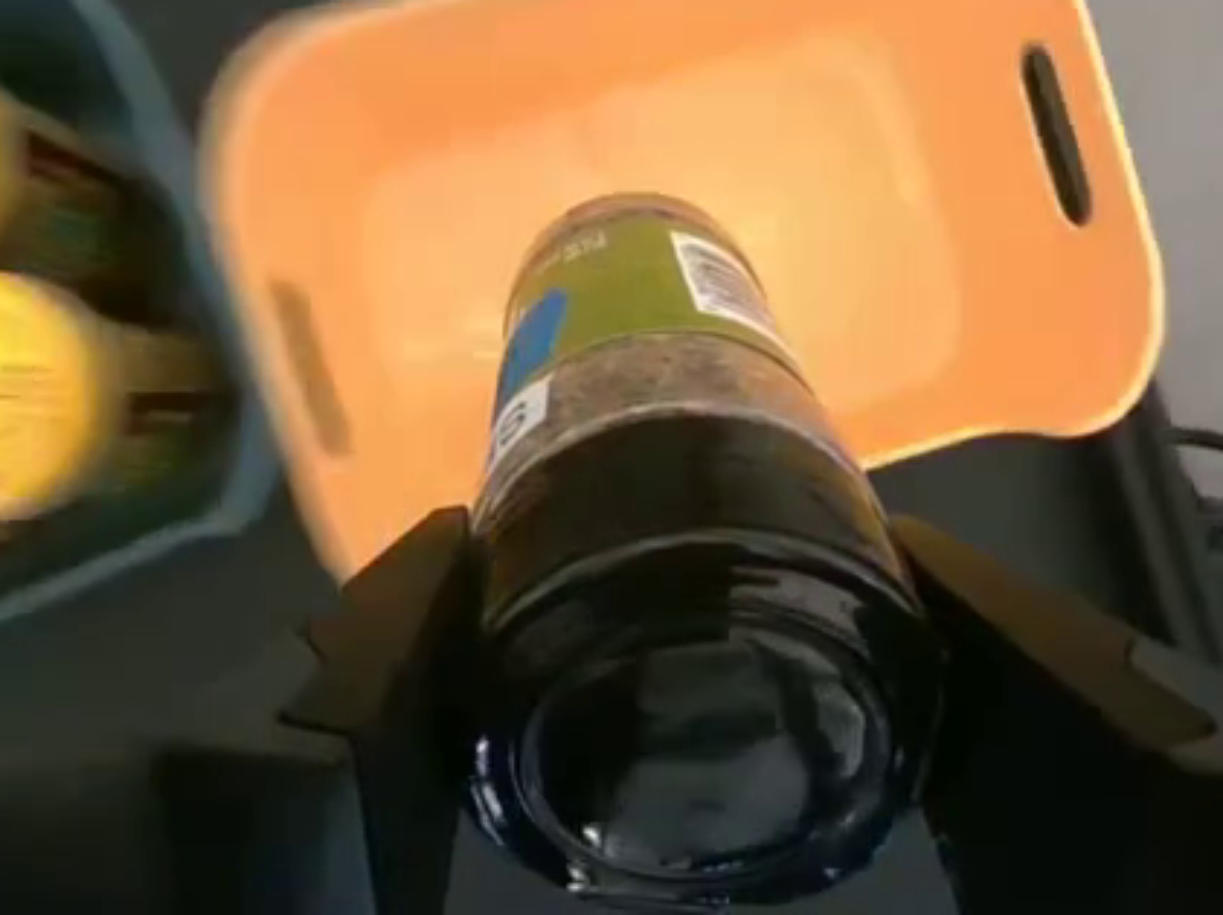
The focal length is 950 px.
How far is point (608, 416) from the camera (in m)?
0.093
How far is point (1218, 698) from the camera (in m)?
0.063
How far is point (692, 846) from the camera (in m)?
0.077
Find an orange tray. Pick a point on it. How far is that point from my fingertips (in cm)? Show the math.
Where the fingertips would meet: pixel (686, 559), depth ≈ 10.9 cm
Orange tray: pixel (823, 129), depth ≈ 29.6 cm
Forward = object depth − fingertip depth = 29.6 − 10.9 = 18.7 cm
Right of the fingertips ≈ 6.1 cm
Down from the fingertips ≈ -10.3 cm
Distance = √(forward² + right² + down²) = √(18.7² + 6.1² + (-10.3)²) = 22.2 cm
